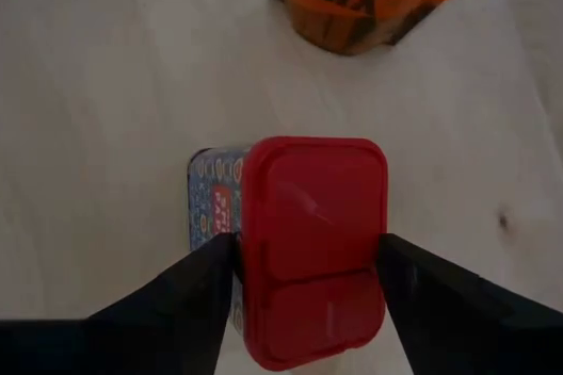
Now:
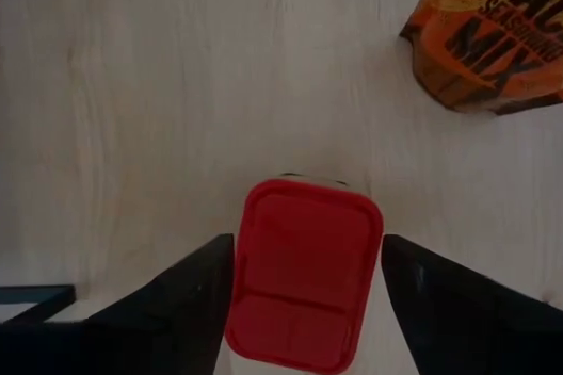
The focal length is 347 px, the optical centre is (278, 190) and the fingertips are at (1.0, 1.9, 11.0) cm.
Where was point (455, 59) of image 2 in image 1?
out of view
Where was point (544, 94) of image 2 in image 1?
[417, 3]
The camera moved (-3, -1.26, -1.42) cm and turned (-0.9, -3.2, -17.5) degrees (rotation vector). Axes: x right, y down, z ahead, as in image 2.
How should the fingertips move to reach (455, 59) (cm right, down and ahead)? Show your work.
Same point in image 1: out of view, so can't triangulate
Estimated depth ≈ 14.7 cm
Right of the camera = (x − centre x) × depth / focal length = (455 − 278) × 14.7 / 347 = 7.5 cm
Down from the camera = (y − centre y) × depth / focal length = (59 − 190) × 14.7 / 347 = -5.5 cm
From the fingertips = (right, down, depth) − fingertips = (7.5, -5.5, 14.7) − (1.0, 1.9, 11.0) = (6.5, -7.4, 3.7) cm
Between the fingers? no
